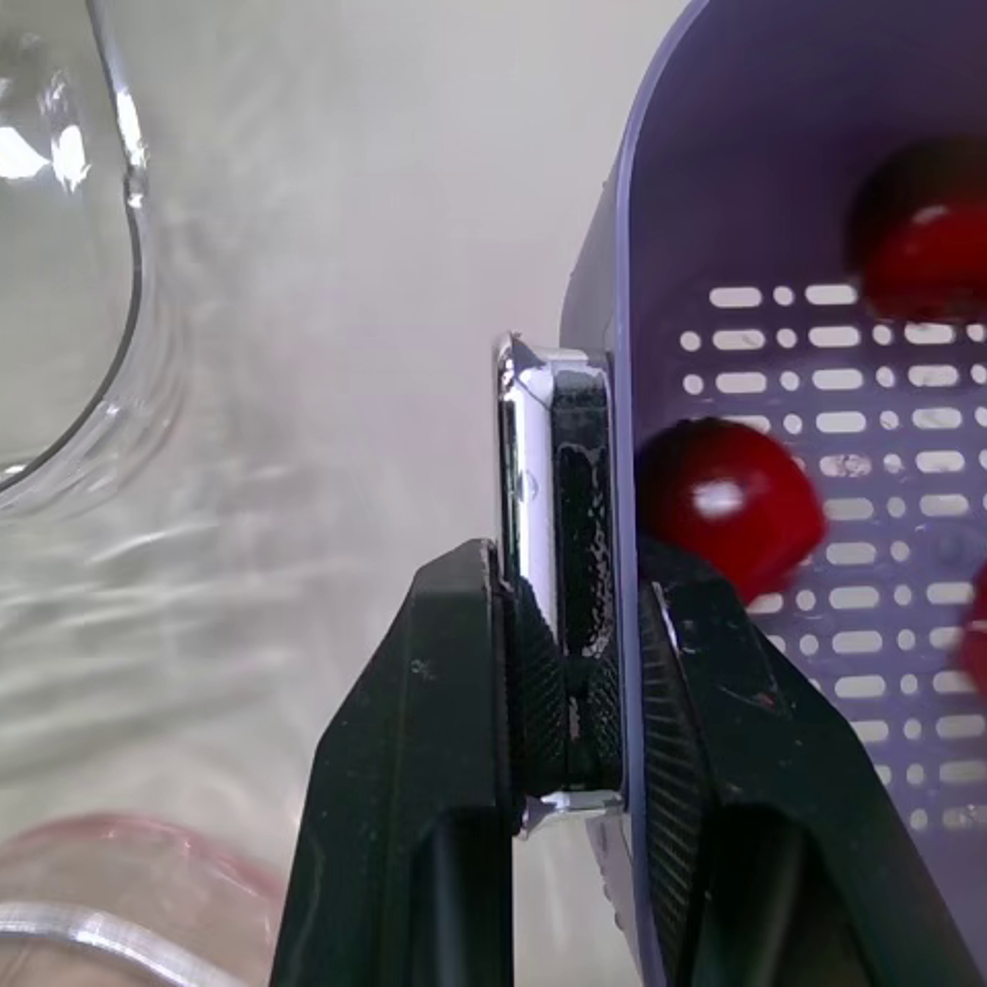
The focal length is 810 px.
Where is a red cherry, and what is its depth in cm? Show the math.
Pixel: (953, 227)
Opposite edges: (952, 138), (952, 319)
Size in pixels = 319 - 138 = 181 px
Physical size ≈ 2.7 cm
Distance = focal length × physical size / size in pixels = 810 × 2.7 / 181 = 12.1 cm
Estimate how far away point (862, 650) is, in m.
0.141
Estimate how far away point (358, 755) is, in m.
0.064
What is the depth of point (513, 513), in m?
0.077
